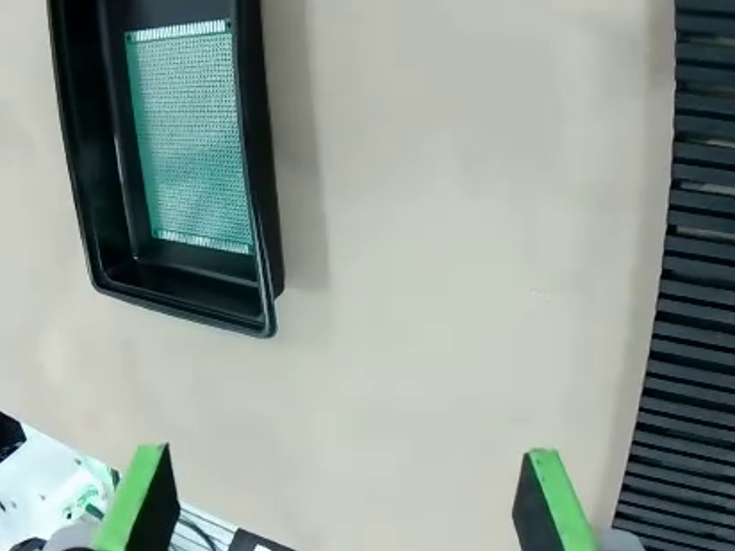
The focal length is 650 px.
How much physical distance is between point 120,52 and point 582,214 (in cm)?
25.6

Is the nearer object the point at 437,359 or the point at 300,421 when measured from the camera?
the point at 437,359

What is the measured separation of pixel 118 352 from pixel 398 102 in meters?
0.291

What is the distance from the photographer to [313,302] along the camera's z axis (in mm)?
321

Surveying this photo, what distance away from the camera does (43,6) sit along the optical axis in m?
0.344

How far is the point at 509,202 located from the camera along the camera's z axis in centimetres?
25.0

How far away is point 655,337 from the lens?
8.49 inches

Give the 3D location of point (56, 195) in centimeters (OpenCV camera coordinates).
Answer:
(-21.6, -5.7, 40.5)

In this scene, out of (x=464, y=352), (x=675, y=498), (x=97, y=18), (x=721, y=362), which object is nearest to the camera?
(x=721, y=362)

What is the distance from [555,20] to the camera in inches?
8.36

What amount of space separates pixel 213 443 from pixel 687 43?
1.204 feet

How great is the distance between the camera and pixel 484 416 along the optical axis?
294 mm

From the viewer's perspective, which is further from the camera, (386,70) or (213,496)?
(213,496)

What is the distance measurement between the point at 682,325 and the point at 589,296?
0.151ft

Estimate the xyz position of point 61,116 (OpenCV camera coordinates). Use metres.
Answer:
(-0.168, -0.088, 0.316)

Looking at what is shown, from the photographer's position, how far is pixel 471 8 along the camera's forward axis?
226 millimetres

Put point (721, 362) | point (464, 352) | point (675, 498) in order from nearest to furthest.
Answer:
point (721, 362) < point (675, 498) < point (464, 352)

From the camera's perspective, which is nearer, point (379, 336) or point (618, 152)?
point (618, 152)

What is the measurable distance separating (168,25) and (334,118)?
0.353ft

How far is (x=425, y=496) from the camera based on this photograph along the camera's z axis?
1.094ft

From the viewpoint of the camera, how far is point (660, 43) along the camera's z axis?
197 millimetres

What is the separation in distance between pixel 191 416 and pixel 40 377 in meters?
0.211

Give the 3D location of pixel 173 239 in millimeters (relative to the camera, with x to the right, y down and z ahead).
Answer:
(-112, -21, 358)
